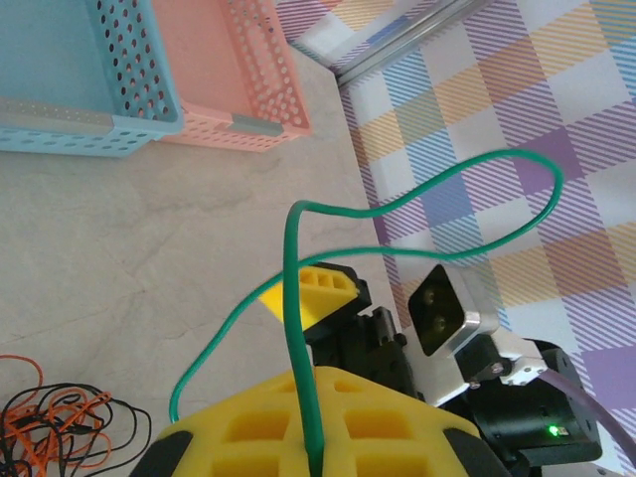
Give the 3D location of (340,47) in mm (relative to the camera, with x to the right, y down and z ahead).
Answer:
(57, -391, 788)

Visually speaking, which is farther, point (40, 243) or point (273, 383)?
point (40, 243)

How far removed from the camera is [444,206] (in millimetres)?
742

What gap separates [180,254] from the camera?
38.6 cm

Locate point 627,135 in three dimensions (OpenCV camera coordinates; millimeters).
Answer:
(473, -156, 579)

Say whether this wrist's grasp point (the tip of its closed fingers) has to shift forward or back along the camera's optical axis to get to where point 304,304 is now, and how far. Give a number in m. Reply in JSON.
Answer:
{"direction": "forward", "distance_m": 0.153}

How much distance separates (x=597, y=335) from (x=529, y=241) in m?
0.172

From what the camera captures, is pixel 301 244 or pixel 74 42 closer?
pixel 74 42

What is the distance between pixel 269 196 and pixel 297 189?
0.224ft

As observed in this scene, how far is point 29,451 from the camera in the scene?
227 millimetres

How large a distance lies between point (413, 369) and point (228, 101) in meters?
0.413

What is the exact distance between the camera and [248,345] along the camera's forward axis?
0.419 metres

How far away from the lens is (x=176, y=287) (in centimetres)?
37.2

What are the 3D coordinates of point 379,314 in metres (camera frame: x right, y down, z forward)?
(0.047, 0.053, 0.275)

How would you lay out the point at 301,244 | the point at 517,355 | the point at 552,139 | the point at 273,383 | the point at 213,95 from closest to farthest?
the point at 273,383, the point at 517,355, the point at 213,95, the point at 301,244, the point at 552,139

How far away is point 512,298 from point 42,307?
666 millimetres

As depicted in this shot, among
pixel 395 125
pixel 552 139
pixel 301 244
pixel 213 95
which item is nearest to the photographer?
pixel 213 95

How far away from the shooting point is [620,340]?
22.74 inches

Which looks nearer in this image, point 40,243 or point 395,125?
point 40,243

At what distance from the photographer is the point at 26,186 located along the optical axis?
29.6 centimetres

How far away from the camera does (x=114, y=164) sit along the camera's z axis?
35.9cm

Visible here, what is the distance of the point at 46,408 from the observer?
0.262 metres

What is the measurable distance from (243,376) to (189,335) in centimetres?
7.6

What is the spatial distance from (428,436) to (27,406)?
0.274 metres

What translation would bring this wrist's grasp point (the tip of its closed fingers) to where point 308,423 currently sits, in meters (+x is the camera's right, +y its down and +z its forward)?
(-0.001, -0.005, -0.029)

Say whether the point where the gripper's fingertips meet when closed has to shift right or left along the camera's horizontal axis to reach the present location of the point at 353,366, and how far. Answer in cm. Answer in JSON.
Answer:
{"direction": "right", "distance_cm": 2.6}

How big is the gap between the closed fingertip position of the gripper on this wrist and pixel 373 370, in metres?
0.159
